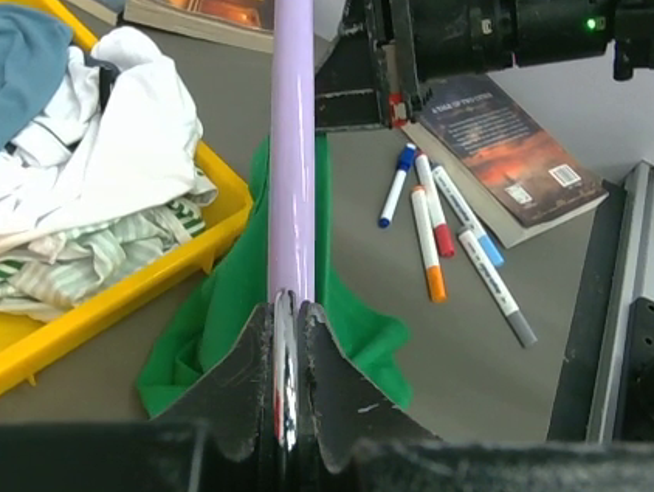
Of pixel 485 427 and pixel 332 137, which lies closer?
pixel 485 427

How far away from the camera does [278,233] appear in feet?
0.502

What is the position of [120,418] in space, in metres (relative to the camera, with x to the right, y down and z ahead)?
(-0.138, 0.115, 0.394)

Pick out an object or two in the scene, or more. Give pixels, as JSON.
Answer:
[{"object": "hanger", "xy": [292, 101]}]

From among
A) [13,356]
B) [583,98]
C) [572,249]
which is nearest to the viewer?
[13,356]

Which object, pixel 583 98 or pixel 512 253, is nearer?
pixel 512 253

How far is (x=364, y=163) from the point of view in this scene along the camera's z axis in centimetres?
60.0

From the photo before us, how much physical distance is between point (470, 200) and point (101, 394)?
1.246 feet

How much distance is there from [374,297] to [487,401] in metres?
0.120

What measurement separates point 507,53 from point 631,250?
14.03 inches

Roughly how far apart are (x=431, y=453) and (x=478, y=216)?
580mm

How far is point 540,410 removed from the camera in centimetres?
49.0

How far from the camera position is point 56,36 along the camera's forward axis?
1.636ft

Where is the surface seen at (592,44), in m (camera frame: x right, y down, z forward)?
(0.146, -0.111, 0.340)

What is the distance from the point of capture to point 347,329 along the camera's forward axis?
1.526 feet

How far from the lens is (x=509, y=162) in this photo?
62.4 cm

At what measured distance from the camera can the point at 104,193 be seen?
15.90 inches

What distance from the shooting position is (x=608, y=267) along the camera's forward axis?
2.034 feet
